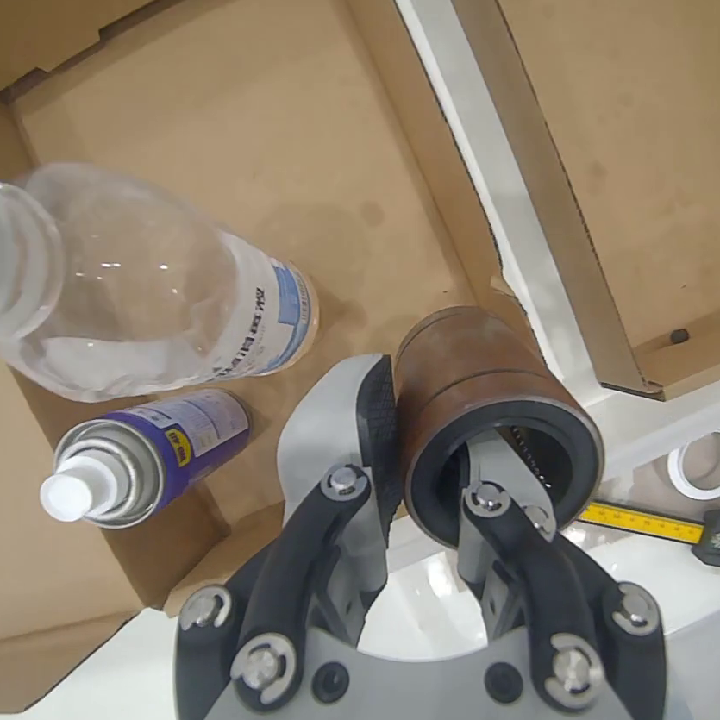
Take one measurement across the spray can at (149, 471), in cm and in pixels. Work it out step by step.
Real size ≈ 4.2 cm
Edge pixels: (127, 408), (163, 509)
Size in the image = √((163 - 127)² + (509 - 408)²) = 107 px
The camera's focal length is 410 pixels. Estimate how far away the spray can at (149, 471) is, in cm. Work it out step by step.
Distance = focal length · real size / size in the image = 410 · 4.2 / 107 = 16.1 cm
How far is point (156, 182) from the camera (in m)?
0.230
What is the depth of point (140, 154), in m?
0.228
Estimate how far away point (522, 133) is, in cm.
19.8
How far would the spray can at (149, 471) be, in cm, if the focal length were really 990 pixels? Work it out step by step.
Distance = focal length · real size / size in the image = 990 · 4.2 / 107 = 38.9 cm
